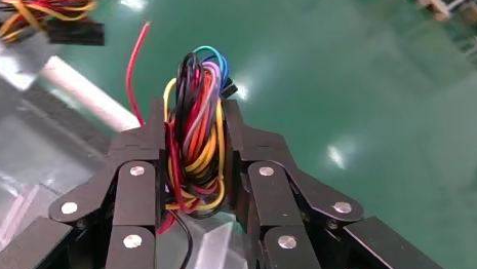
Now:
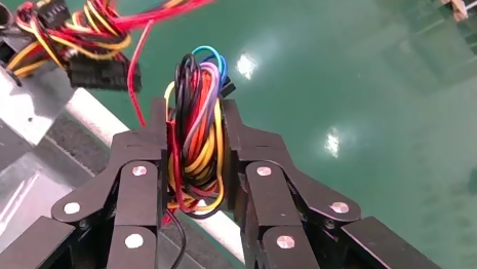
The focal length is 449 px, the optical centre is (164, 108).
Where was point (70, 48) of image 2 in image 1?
[46, 14]
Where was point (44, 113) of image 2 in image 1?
[30, 70]
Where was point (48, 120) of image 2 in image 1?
[34, 76]
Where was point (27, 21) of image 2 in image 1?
out of view
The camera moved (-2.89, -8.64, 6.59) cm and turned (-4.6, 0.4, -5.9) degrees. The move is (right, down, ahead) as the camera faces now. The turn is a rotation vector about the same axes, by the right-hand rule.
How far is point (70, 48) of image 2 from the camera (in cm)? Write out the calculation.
Match in image 1: (46, 14)
Lens distortion: small
With the camera's turn undone = (46, 14) rotated by (4.6, -0.4, 5.9) degrees = (52, -37)
Shift in y = -37 − 48 = -85 px
Pixels from centre = -37 − 108 = -145 px
Depth = (focal length × move down − pixels from centre × move ahead) / shift = (449 × (-8.64) − (-145) × 6.59) / (-85) = (-3879.36 − (-955.55)) / (-85) = -2923.81 / (-85) = 34.4 cm
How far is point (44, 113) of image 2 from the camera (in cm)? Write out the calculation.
Match in image 1: (30, 70)
Lens distortion: small
With the camera's turn undone = (30, 70) rotated by (4.6, -0.4, 5.9) degrees = (32, 19)
Shift in y = 19 − 113 = -94 px
Pixels from centre = 19 − 108 = -89 px
Depth = (focal length × move down − pixels from centre × move ahead) / shift = (449 × (-8.64) − (-89) × 6.59) / (-94) = (-3879.36 − (-586.51)) / (-94) = -3292.85 / (-94) = 35.0 cm
